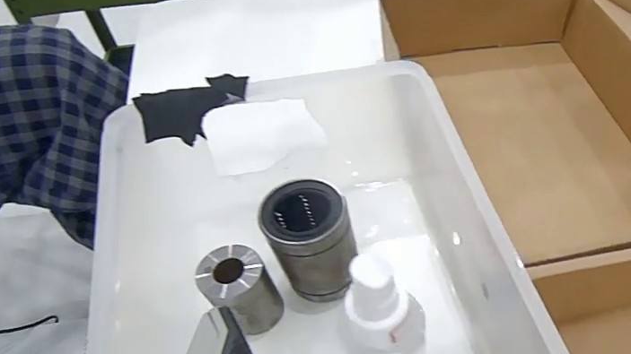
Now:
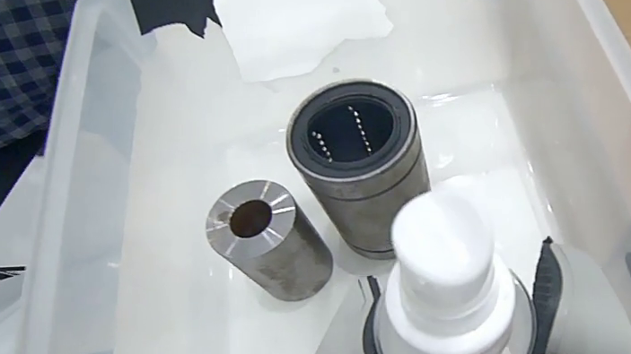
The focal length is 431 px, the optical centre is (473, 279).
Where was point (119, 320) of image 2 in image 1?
[136, 337]
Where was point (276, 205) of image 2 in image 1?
[247, 262]
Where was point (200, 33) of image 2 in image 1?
[190, 144]
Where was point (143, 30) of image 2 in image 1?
[147, 140]
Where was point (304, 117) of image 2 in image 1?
[270, 202]
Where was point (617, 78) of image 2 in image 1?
[464, 181]
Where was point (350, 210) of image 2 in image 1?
[301, 263]
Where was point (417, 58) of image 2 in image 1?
[346, 160]
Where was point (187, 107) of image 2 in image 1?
[171, 193]
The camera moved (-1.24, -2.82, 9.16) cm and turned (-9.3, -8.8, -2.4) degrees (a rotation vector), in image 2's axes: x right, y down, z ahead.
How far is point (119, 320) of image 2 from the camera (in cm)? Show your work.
Match in image 1: (136, 337)
Lens distortion: too large to triangulate
Depth by eye ≈ 14.8 cm
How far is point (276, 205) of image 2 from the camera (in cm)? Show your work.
Match in image 1: (247, 262)
Lens distortion: small
Corrected for the turn = (247, 262) rotated by (9.3, 8.8, 2.4) degrees = (324, 186)
Parallax in x = 324 - 276 = 48 px
Pixels from centre = 324 - 473 = -149 px
Depth = (focal length × move right - pixels from centre × move ahead) / parallax = (431 × (-1.24) - (-149) × 9.16) / 48 = (-534.44 - (-1364.84)) / 48 = 830.4 / 48 = 17.3 cm
